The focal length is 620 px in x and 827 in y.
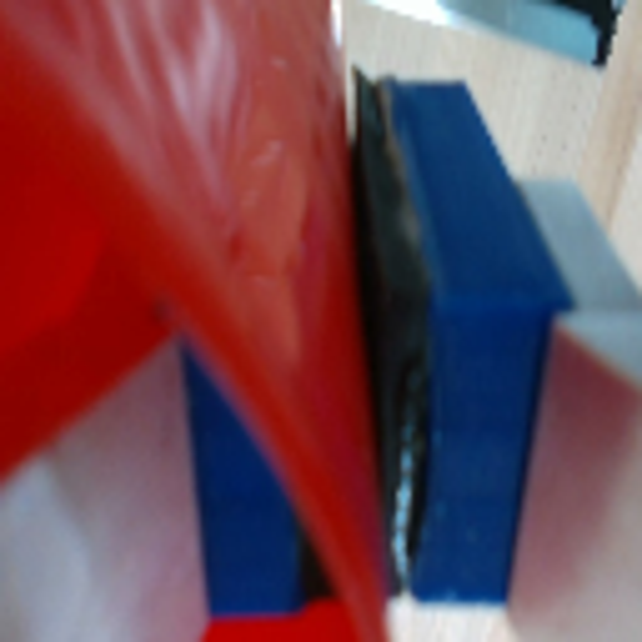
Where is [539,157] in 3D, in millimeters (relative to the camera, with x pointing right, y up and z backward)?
(127, 70, -364)

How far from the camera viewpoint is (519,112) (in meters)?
0.352

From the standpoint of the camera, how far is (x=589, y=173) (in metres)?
0.371

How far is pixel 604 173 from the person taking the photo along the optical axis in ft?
1.220

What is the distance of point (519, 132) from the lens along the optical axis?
0.356 metres

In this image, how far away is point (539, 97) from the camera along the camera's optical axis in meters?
0.350

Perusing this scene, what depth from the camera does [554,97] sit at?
351 millimetres

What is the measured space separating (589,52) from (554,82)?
0.045 meters

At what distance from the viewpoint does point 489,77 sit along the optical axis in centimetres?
34.1

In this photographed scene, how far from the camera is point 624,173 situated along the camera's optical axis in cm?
37.3

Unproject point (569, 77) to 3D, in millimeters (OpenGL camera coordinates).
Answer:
(138, 101, -348)

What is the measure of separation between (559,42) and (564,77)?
0.050 metres
